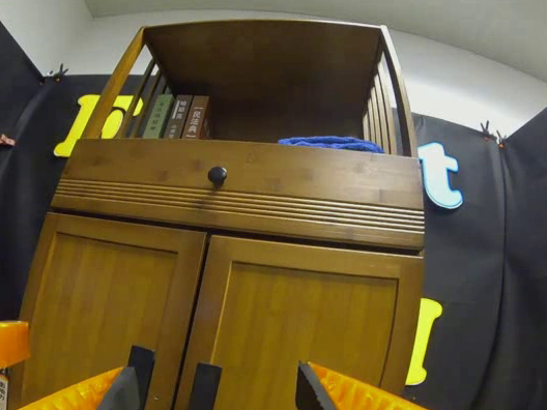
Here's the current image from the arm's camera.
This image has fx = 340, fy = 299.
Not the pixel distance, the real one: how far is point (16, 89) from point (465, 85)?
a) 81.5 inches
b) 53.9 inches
a)
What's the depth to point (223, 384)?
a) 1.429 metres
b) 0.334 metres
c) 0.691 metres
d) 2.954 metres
b)
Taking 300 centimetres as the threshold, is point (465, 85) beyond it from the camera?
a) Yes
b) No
b)
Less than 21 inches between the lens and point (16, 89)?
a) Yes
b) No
b)
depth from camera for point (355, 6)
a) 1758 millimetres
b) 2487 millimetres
a)
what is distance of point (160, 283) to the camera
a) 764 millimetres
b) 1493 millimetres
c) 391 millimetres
c)
